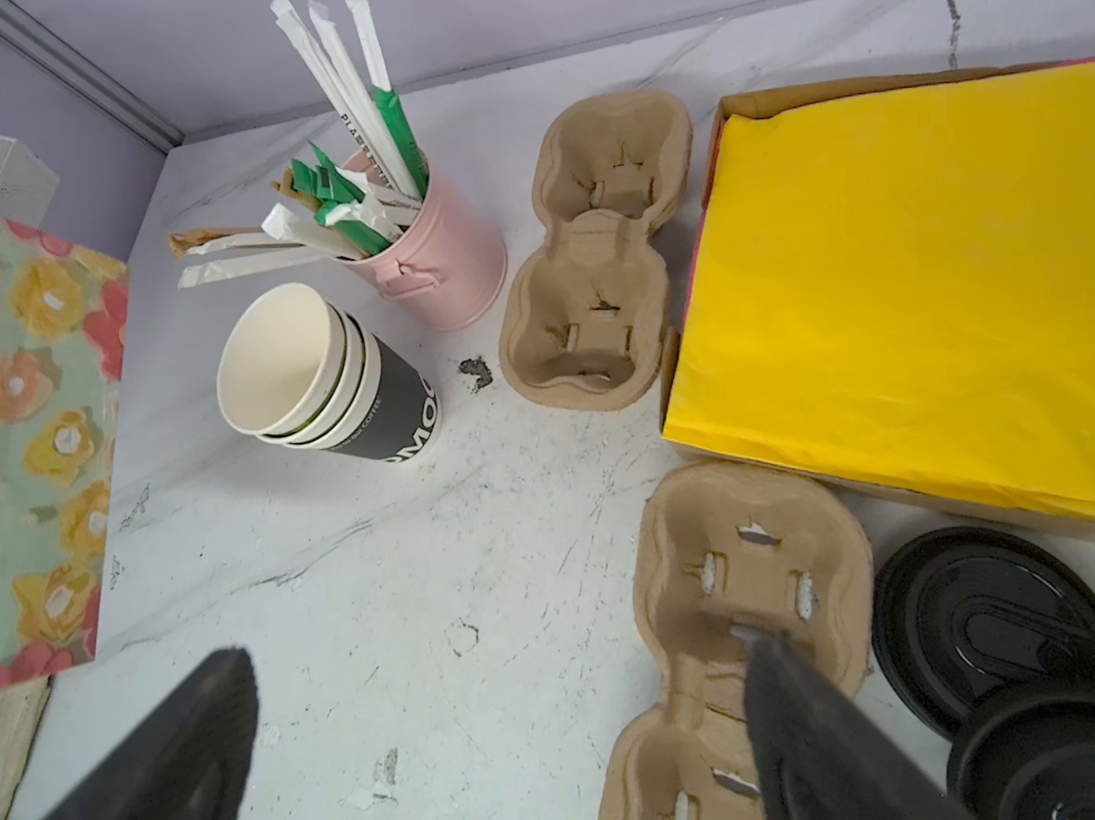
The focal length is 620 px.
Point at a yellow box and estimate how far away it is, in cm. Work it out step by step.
Position in the image: (940, 285)
Endpoints: (934, 496), (965, 71)
Apparent span = √((965 - 934)² + (496 - 71)²) = 426 px
Real span ≈ 20.9 cm
Distance = focal length × real span / apparent span = 620 × 20.9 / 426 = 30.4 cm
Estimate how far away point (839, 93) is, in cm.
36.2
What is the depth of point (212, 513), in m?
0.544
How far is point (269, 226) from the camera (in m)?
0.295
